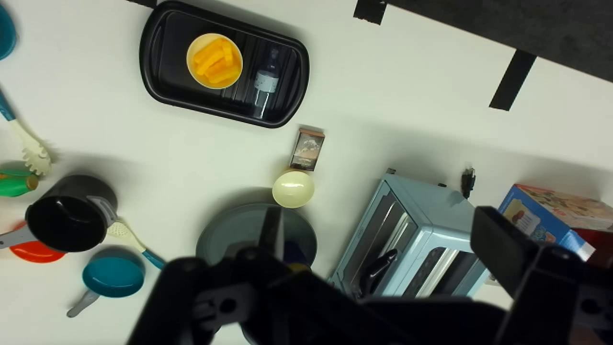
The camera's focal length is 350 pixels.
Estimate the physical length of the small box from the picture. around 87 mm
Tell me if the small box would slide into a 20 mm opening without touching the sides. no
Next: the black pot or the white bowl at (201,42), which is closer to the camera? the white bowl
